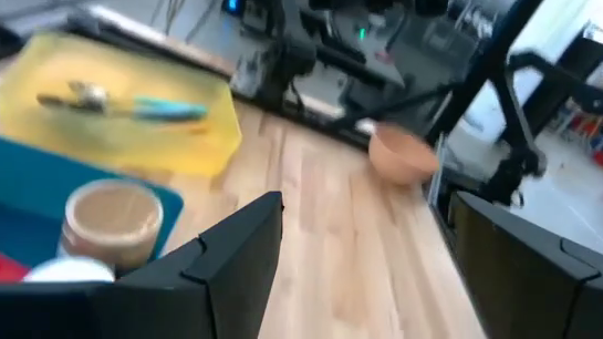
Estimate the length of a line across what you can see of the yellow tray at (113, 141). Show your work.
Physical span ≈ 29.5 cm
Opposite edges: (3, 77), (239, 142)
Span in pixels = sqrt((239 - 3)^2 + (142 - 77)^2) = 245 px
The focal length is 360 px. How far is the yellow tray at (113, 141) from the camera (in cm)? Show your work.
Distance from the camera = focal length * physical span / span in pixels = 360 * 29.5 / 245 = 43.3 cm
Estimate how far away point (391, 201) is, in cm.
66.0
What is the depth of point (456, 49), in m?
2.05
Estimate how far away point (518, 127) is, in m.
0.80
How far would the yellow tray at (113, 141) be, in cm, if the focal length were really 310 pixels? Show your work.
Distance from the camera = focal length * physical span / span in pixels = 310 * 29.5 / 245 = 37.3 cm
